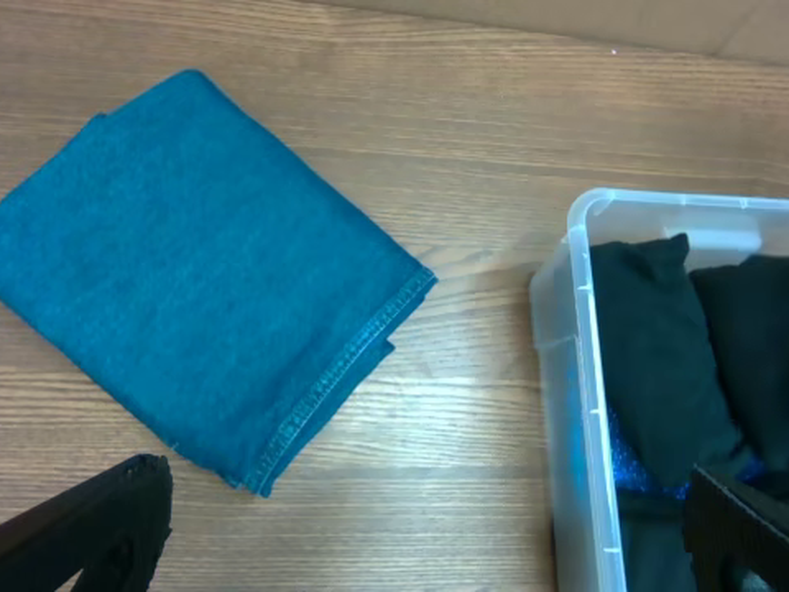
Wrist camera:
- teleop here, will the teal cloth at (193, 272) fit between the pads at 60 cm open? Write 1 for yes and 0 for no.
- 1
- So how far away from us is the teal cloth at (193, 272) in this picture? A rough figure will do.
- 0.39 m.
